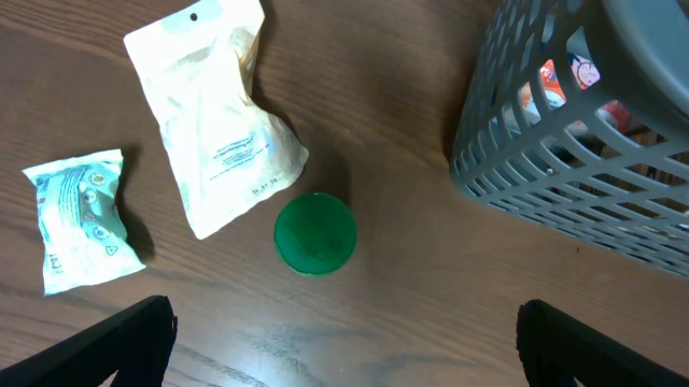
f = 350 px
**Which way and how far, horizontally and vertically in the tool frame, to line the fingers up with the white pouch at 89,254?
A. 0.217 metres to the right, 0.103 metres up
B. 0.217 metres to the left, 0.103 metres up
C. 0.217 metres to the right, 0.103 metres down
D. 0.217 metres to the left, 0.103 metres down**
D

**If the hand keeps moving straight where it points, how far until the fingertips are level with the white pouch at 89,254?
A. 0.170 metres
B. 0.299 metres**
A

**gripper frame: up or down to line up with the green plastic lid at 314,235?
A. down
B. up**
A

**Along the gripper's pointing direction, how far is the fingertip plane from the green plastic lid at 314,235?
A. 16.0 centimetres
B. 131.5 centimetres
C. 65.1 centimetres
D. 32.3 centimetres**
A

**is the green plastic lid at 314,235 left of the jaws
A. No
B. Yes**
B

